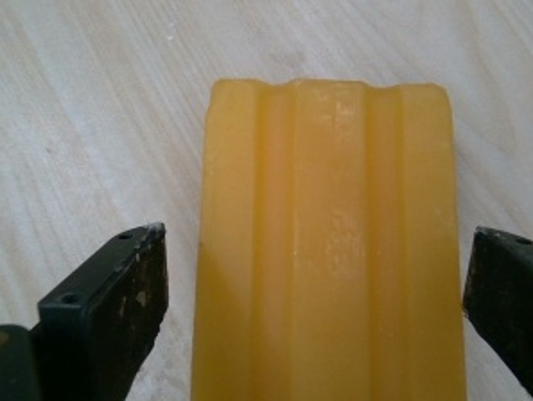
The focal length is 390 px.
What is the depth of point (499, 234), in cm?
8.6
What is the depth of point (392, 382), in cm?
10.6
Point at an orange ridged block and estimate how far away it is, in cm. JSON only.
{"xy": [329, 331], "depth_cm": 10.6}
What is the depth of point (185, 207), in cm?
13.8
